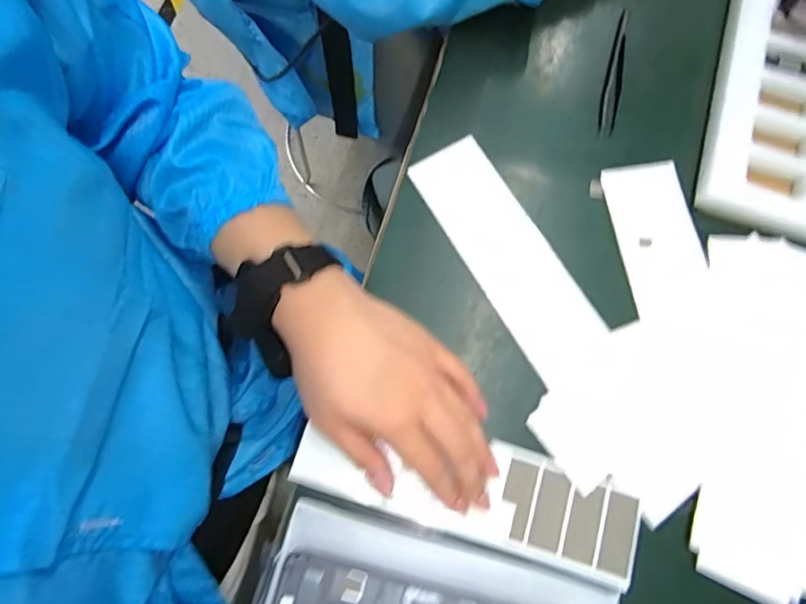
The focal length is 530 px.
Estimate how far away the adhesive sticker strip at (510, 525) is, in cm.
33.7
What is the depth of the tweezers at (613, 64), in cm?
42.5
